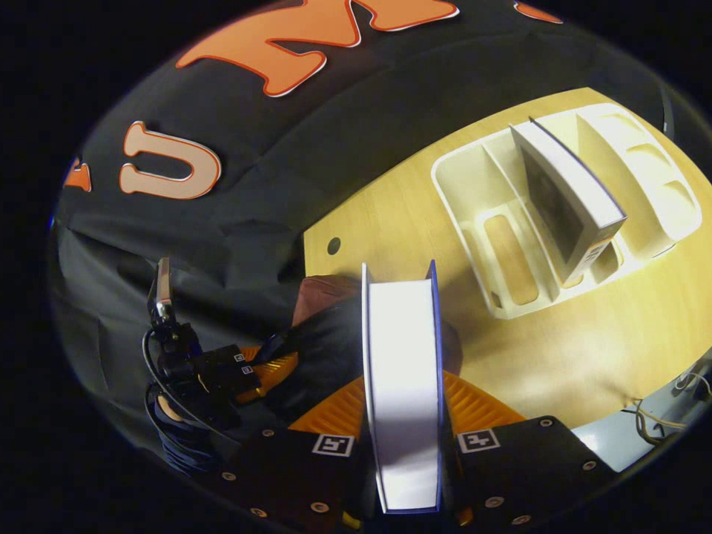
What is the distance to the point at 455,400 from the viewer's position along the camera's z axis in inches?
3.68

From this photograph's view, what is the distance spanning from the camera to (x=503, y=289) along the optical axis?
1.108ft

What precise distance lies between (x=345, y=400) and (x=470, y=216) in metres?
0.367

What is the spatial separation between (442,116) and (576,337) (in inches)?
22.33

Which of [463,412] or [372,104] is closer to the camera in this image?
[463,412]

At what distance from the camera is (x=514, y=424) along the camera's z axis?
5.4 centimetres

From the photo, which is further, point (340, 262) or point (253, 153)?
point (340, 262)

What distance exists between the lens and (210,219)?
59.0 centimetres

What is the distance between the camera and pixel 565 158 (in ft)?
0.412

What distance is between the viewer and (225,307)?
69.5 cm

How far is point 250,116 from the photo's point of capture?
1.012 ft

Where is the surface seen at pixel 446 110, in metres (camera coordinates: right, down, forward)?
(0.178, -0.394, 0.384)

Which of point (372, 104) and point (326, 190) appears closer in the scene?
point (372, 104)

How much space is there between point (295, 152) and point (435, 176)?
0.319 meters

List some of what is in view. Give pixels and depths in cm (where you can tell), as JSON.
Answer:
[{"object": "shelf", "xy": [513, 297], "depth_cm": 32.5}, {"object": "bag", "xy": [328, 334]}, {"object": "book", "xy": [402, 385], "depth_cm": 10.2}]

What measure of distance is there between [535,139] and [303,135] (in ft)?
1.318

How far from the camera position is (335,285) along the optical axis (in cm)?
48.3

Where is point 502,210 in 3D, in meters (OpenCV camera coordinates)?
(0.254, -0.118, 0.350)
